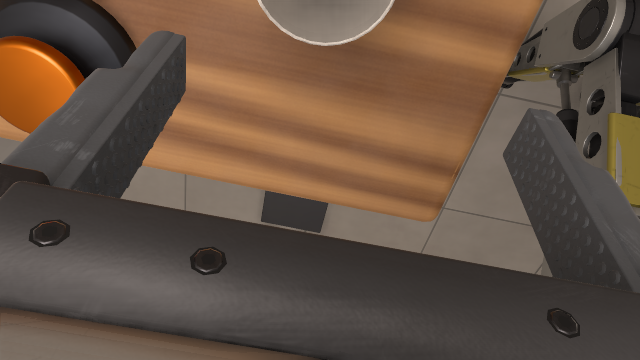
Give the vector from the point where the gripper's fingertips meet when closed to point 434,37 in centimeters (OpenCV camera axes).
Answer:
(6.4, -6.7, 14.9)

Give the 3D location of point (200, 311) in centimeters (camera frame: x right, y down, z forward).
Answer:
(-1.4, 1.6, 5.5)

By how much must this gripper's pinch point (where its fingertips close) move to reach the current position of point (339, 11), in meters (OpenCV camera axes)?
(-0.001, -0.067, 0.104)

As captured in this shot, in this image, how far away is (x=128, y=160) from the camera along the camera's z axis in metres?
0.110

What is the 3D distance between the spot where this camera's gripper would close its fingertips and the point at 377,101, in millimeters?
186

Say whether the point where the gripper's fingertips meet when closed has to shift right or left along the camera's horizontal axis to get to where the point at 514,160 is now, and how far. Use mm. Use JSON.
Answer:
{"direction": "right", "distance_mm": 52}

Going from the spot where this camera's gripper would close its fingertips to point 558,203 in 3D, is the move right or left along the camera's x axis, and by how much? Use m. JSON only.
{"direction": "right", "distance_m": 0.053}

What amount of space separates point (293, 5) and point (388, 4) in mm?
60

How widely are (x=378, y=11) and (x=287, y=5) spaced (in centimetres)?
5.0

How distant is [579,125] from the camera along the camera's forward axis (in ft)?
2.071

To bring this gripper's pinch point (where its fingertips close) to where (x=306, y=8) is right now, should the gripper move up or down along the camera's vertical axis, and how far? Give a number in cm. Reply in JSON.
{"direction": "up", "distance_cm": 6.8}

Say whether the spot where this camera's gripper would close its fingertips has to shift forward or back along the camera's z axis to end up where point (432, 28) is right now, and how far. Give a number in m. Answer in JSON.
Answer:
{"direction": "forward", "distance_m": 0.146}

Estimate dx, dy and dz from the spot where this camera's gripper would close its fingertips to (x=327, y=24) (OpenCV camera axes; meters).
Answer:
(-0.008, -0.055, 0.089)

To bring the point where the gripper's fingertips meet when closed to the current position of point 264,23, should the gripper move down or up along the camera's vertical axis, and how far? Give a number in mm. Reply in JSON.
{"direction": "up", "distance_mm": 77}

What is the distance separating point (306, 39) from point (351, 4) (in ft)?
0.181

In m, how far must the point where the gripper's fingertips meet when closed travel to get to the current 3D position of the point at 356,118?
0.193

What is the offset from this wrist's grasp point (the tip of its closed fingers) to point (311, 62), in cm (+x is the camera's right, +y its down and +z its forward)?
(-1.7, -5.5, 16.6)

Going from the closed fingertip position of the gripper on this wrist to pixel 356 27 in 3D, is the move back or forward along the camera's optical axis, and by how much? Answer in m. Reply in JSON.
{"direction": "forward", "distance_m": 0.075}

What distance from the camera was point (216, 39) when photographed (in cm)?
31.1

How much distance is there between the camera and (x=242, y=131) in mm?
356
